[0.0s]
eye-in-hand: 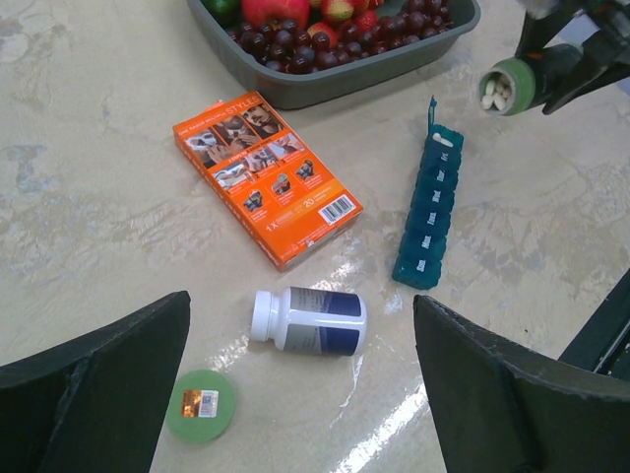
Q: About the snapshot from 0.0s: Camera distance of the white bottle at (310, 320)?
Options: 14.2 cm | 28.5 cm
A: 28.5 cm
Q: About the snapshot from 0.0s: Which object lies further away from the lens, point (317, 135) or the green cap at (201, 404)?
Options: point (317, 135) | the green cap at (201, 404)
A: point (317, 135)
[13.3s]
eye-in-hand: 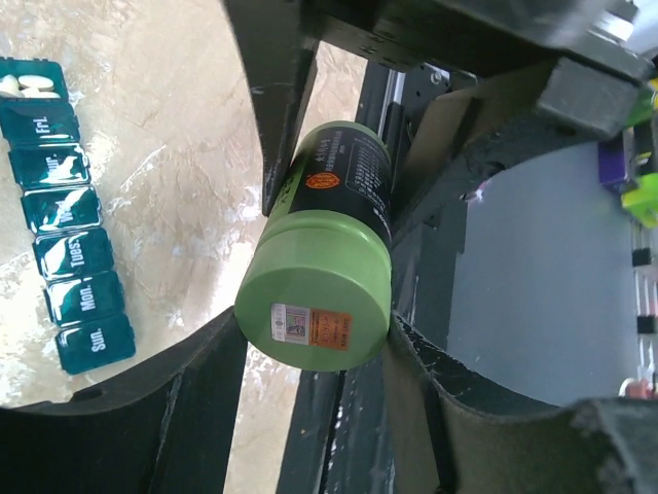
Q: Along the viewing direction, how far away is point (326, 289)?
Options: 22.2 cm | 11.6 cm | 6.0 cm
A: 11.6 cm
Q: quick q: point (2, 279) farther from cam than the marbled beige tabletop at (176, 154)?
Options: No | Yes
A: No
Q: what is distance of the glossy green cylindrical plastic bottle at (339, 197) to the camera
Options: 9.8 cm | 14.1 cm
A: 14.1 cm
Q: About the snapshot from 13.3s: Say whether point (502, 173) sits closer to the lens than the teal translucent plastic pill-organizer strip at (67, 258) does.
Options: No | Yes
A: No
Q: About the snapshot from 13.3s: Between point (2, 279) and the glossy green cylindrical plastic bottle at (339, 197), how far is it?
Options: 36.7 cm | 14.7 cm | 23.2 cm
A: 23.2 cm
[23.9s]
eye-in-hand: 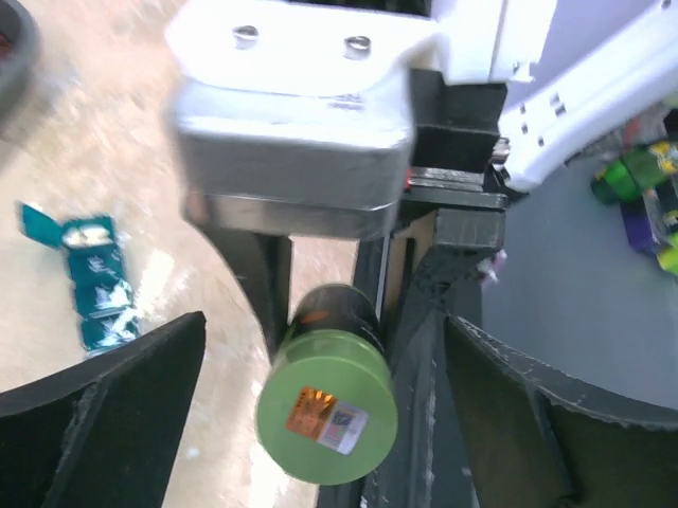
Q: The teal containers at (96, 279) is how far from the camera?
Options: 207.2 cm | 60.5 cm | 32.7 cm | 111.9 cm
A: 32.7 cm
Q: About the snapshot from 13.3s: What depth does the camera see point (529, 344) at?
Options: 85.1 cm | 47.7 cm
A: 47.7 cm
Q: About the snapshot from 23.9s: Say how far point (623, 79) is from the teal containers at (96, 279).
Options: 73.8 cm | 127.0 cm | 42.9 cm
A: 42.9 cm
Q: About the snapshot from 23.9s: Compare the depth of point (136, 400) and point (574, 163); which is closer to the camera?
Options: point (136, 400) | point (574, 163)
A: point (136, 400)
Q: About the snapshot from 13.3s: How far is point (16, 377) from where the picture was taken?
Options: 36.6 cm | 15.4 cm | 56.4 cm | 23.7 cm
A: 23.7 cm
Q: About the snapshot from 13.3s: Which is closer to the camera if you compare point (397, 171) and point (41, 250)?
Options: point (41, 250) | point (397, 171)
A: point (41, 250)
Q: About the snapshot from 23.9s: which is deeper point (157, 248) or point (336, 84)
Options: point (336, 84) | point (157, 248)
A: point (157, 248)
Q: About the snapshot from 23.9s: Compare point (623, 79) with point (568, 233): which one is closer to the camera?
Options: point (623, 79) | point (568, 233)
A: point (623, 79)
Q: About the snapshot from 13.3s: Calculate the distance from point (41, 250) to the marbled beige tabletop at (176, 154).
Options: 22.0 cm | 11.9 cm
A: 11.9 cm
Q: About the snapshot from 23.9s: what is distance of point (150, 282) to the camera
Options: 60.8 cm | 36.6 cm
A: 36.6 cm
